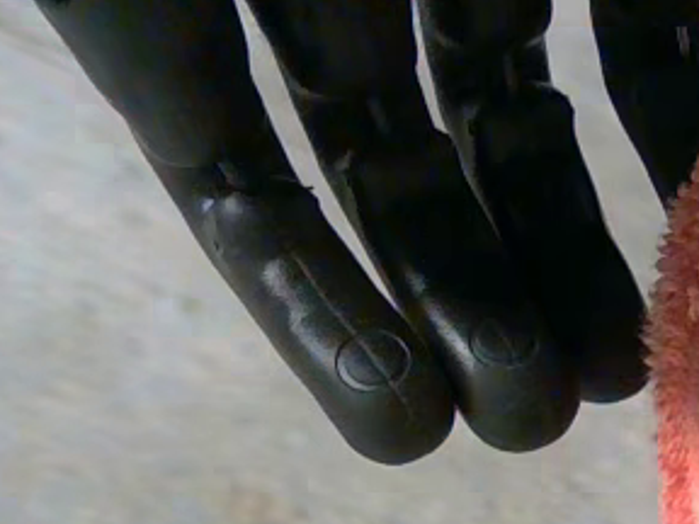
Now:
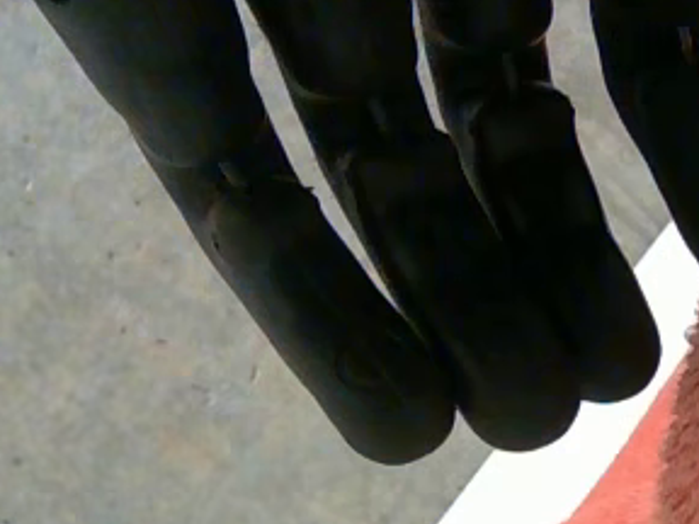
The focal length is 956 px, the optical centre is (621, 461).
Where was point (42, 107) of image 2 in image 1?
[395, 481]
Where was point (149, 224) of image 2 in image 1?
out of view
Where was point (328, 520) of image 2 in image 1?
out of view
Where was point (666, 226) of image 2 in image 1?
out of view
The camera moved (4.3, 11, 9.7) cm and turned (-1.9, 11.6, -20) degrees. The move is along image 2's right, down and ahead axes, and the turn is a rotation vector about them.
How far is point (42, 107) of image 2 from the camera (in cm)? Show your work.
Same point in image 1: (395, 481)
Lens distortion: too large to triangulate
Depth: about 51.5 cm
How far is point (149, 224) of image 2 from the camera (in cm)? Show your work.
Same point in image 1: out of view, so can't triangulate
Depth: about 54.6 cm
